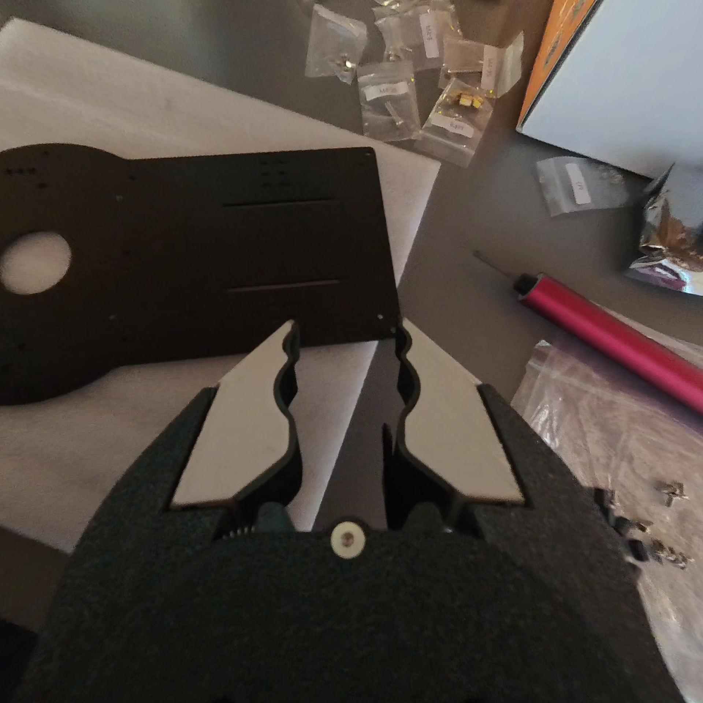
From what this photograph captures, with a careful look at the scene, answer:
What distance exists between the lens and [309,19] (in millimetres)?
223

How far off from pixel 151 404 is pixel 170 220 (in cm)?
10.8

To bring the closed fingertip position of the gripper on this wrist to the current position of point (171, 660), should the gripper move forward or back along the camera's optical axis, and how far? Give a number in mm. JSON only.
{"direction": "back", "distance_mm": 113}

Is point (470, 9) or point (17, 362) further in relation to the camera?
point (470, 9)

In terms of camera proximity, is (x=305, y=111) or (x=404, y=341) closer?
(x=404, y=341)

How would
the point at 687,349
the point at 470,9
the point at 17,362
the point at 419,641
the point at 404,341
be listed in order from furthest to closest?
the point at 470,9 > the point at 687,349 > the point at 17,362 > the point at 404,341 > the point at 419,641

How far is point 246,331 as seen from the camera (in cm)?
16.4

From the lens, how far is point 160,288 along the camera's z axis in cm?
16.8

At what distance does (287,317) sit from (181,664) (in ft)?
0.47

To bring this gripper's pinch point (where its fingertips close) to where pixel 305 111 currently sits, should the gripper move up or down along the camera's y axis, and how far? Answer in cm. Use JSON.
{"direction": "up", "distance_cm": 15.2}

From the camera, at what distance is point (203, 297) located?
16.8 cm

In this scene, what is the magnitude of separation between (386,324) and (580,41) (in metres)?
0.18

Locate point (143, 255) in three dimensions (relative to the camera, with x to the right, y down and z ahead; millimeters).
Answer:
(-121, -56, 171)

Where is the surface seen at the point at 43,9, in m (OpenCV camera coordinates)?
(-0.223, -0.248, 0.214)

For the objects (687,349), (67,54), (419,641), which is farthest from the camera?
(67,54)

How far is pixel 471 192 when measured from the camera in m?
0.20

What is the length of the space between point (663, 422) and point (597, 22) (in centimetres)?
21.2

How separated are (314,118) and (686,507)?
32.2cm

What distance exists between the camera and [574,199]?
19.5 centimetres

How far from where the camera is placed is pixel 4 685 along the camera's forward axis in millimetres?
123

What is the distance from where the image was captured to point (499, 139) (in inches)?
8.15

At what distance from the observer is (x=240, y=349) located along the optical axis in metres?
0.16

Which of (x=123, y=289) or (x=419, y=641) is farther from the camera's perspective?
(x=123, y=289)

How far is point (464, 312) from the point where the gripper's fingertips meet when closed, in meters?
0.07

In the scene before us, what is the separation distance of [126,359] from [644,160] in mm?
340

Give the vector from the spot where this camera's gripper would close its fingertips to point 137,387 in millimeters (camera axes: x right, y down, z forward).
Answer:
(-114, 34, 6)

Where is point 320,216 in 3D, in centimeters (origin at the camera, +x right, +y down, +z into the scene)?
(-1.9, -8.3, 18.2)
